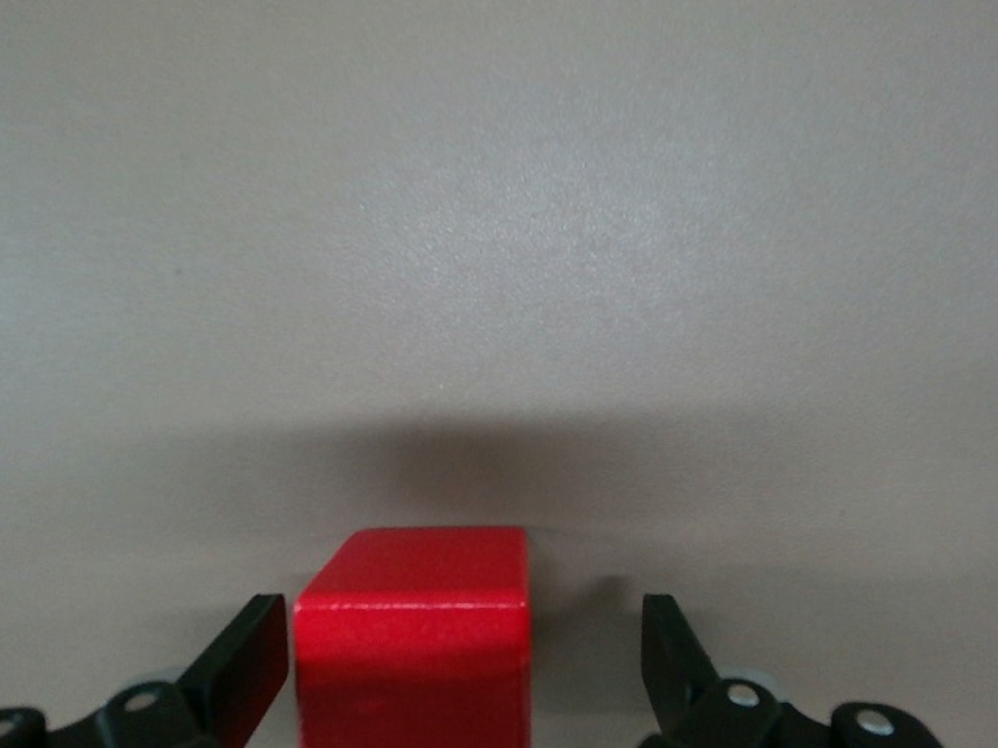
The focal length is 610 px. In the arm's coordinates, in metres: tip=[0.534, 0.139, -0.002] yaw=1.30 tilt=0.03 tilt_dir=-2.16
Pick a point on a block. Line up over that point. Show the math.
Block: pixel (414, 636)
Spot straight below the gripper: (466, 609)
Offset right in the picture ~ -0.006 m
Offset up in the picture ~ 0.016 m (measured in the arm's xy plane; from this camera angle, the point appears below the landing spot)
Picture right, in the arm's axes = (cos(yaw), sin(yaw)) = (cos(1.30), sin(1.30)) = (0.267, 0.964)
Picture up, in the arm's axes = (-sin(yaw), cos(yaw)) = (-0.964, 0.267)
Move = offset right * picture right + offset up * picture up = -0.006 * (0.267, 0.964) + 0.016 * (-0.964, 0.267) = (-0.017, -0.002) m
New position = tip + move = (0.534, 0.139) + (-0.017, -0.002) = (0.517, 0.137) m
Length of the move = sqrt((-0.017)**2 + (-0.002)**2) = 0.017 m
Lined up before the move (within 0.02 m)? 0.017 < 0.02, so yes
